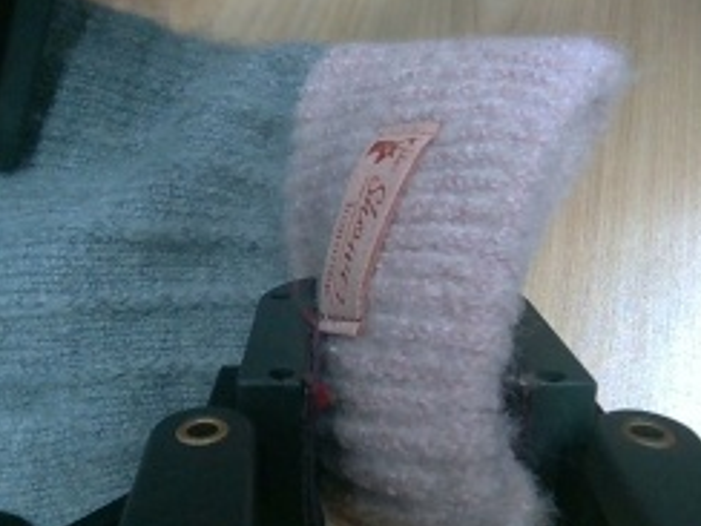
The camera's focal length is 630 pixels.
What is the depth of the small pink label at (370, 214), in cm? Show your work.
Physical size ~ 3.5 cm
Edges: (325, 332), (406, 123)
Apparent size = sqrt((406 - 325)**2 + (332 - 123)**2) = 224 px
Distance from the camera = focal length * physical size / apparent size = 630 * 3.5 / 224 = 9.8 cm
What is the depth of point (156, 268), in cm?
13.9
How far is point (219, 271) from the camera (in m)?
0.146
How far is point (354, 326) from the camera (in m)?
0.089
